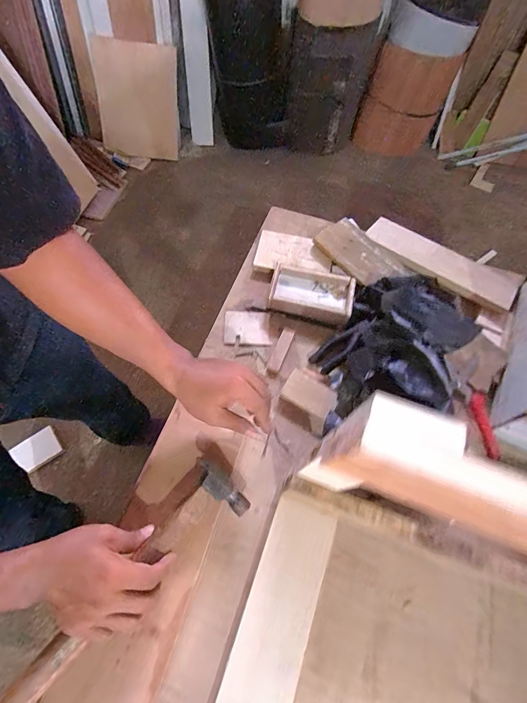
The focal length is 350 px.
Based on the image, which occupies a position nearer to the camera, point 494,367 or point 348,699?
point 348,699

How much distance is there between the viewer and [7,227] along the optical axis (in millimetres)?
364

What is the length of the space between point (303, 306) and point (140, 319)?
292 millimetres

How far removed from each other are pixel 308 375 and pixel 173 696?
426 mm

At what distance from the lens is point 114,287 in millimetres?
411

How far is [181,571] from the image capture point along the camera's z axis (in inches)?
18.01

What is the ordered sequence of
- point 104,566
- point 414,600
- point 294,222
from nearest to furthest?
point 104,566 → point 414,600 → point 294,222

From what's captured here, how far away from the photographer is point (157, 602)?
0.445 meters

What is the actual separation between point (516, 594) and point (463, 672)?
0.362ft

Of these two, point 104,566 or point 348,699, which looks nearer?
point 104,566

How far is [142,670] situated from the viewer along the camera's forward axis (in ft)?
1.362

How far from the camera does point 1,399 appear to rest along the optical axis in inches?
19.21

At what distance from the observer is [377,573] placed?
48.5 centimetres

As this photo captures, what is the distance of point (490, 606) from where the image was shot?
0.471 m

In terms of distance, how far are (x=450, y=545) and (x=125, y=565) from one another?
35.3 cm

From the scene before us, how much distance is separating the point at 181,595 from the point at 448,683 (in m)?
0.328

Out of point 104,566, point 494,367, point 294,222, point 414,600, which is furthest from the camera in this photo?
point 294,222

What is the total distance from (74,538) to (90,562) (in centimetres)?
3.2

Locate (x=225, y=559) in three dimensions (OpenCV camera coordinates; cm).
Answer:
(-5.3, 27.4, 48.9)

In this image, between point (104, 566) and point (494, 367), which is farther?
point (494, 367)

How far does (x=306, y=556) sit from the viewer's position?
0.489m

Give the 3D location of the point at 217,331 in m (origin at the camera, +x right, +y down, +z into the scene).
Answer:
(-0.083, -0.040, 0.609)

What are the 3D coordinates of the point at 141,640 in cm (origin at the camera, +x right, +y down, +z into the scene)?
(-14.3, 33.1, 42.7)
